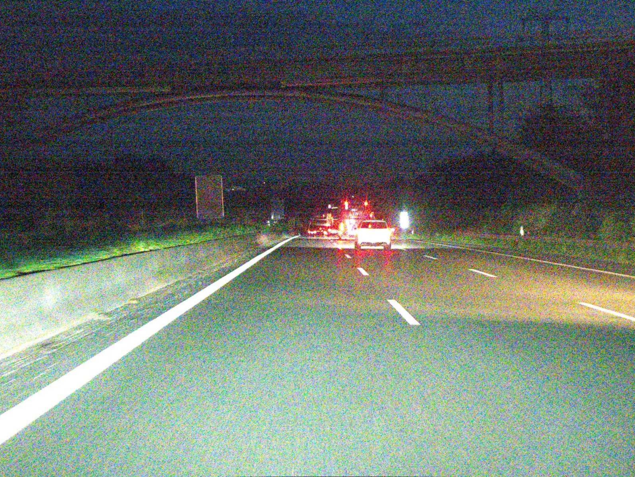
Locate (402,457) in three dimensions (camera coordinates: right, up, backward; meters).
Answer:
(0.54, -1.38, -8.66)

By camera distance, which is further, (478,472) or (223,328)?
(223,328)

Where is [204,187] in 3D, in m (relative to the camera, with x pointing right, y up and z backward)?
(-5.41, 2.42, -65.53)

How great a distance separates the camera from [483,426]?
1009cm

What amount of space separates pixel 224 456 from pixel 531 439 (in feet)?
7.15

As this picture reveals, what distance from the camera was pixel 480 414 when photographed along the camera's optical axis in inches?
416

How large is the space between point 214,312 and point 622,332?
6.57 meters

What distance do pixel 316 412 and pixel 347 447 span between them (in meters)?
1.73

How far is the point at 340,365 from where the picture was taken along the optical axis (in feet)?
46.1

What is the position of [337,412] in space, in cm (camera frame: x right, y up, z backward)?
(16, -136, -1071)

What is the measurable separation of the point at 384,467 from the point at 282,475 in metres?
0.63

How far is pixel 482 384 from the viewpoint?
12.5 metres

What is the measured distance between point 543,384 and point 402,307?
10.8 m

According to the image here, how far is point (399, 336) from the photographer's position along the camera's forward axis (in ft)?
57.5

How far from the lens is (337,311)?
2204cm

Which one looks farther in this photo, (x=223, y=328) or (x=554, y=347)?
(x=223, y=328)

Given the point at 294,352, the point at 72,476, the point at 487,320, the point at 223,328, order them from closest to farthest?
1. the point at 72,476
2. the point at 294,352
3. the point at 223,328
4. the point at 487,320

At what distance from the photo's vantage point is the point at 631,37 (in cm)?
7837

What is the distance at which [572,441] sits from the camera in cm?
932

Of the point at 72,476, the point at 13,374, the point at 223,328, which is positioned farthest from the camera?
the point at 223,328

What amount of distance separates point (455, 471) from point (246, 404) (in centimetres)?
305

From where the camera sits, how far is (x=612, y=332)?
60.6 ft

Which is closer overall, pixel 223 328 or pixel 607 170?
pixel 223 328
